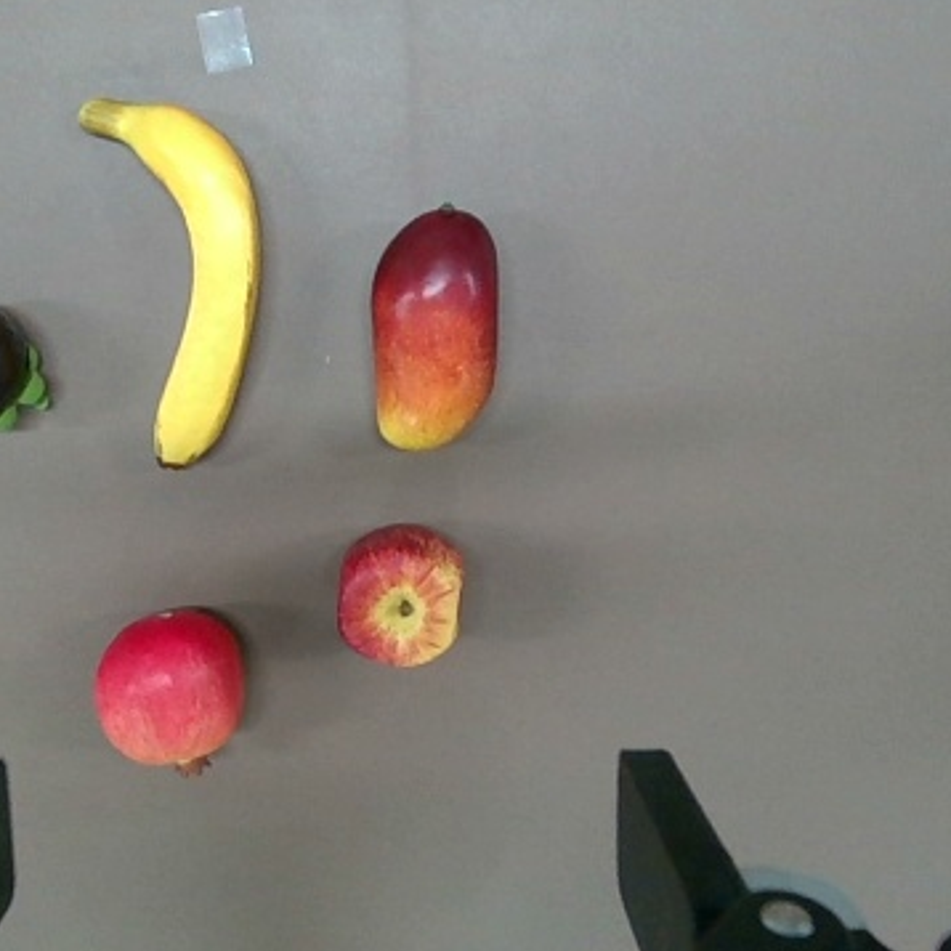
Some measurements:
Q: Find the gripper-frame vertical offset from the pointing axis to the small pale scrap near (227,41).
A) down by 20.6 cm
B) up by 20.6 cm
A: B
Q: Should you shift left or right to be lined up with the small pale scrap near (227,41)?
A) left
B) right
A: A
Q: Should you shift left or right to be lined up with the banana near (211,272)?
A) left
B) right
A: A
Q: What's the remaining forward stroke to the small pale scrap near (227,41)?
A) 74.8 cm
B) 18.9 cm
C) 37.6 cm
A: C
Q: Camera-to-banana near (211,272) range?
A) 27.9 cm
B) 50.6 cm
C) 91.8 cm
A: B
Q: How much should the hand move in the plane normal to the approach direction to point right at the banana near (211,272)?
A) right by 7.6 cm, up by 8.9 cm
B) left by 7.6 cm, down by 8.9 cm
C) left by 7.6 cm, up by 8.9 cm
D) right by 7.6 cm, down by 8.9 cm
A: C
